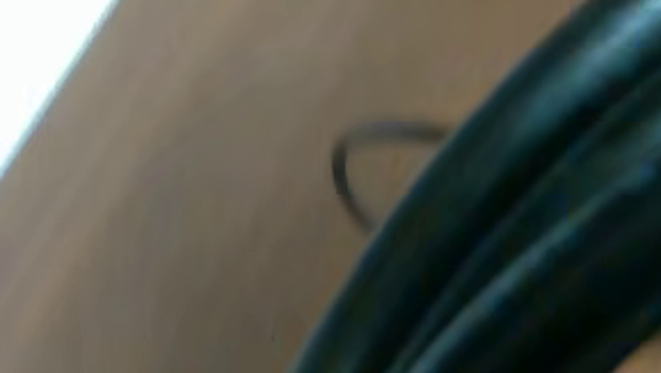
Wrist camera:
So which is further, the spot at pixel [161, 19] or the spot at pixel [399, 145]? The spot at pixel [161, 19].
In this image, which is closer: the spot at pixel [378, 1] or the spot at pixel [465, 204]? The spot at pixel [465, 204].
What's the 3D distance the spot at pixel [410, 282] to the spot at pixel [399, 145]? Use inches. 12.7 inches.
